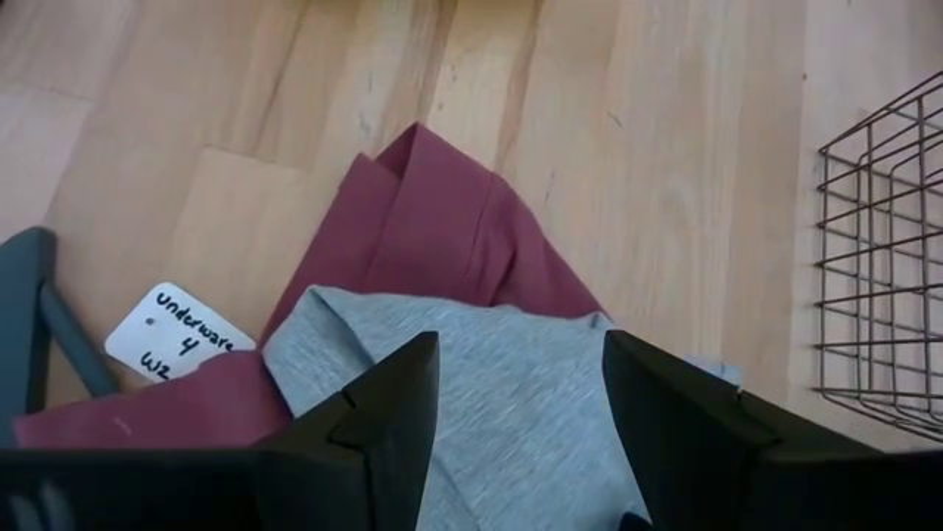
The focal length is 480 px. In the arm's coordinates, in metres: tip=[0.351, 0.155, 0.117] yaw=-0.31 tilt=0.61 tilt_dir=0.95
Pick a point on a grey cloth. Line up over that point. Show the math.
Grey cloth: pixel (486, 391)
Spot straight below the gripper: (463, 358)
Offset right in the picture: about 0.008 m
Offset up in the picture: about -0.011 m
Picture right, in the arm's axes = (cos(yaw), sin(yaw)) = (cos(-0.31), sin(-0.31)) = (0.952, -0.305)
Picture up, in the arm's axes = (-sin(yaw), cos(yaw)) = (0.305, 0.952)
Move = offset right * picture right + offset up * picture up = 0.008 * (0.952, -0.305) + (-0.011) * (0.305, 0.952) = (0.004, -0.013) m
Target = tip + move = (0.351, 0.155) + (0.004, -0.013) = (0.355, 0.142) m
Length of the move = sqrt(0.004^2 + (-0.013)^2) = 0.014 m
Lined up already (within 0.02 m)? 0.014 < 0.02, so yes
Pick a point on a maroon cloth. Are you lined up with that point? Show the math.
Maroon cloth: pixel (426, 221)
Spot straight below the gripper: (463, 358)
Offset right in the picture: about -0.010 m
Offset up in the picture: about 0.062 m
Picture right, in the arm's axes = (cos(yaw), sin(yaw)) = (cos(-0.31), sin(-0.31)) = (0.952, -0.305)
Picture up, in the arm's axes = (-sin(yaw), cos(yaw)) = (0.305, 0.952)
Move = offset right * picture right + offset up * picture up = -0.010 * (0.952, -0.305) + 0.062 * (0.305, 0.952) = (0.009, 0.062) m
Target = tip + move = (0.351, 0.155) + (0.009, 0.062) = (0.360, 0.217) m
Length of the move = sqrt(0.009^2 + 0.062^2) = 0.063 m
Lined up (within 0.02 m)? 0.063 >= 0.02, so no
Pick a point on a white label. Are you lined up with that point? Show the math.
White label: pixel (176, 331)
Spot straight below the gripper: (463, 358)
Offset right in the picture: about -0.112 m
Offset up in the picture: about 0.011 m
Picture right, in the arm's axes = (cos(yaw), sin(yaw)) = (cos(-0.31), sin(-0.31)) = (0.952, -0.305)
Picture up, in the arm's axes = (-sin(yaw), cos(yaw)) = (0.305, 0.952)
Move = offset right * picture right + offset up * picture up = -0.112 * (0.952, -0.305) + 0.011 * (0.305, 0.952) = (-0.103, 0.045) m
Target = tip + move = (0.351, 0.155) + (-0.103, 0.045) = (0.248, 0.200) m
Length of the move = sqrt((-0.103)^2 + 0.045^2) = 0.112 m
Lined up (within 0.02 m)? 0.112 >= 0.02, so no
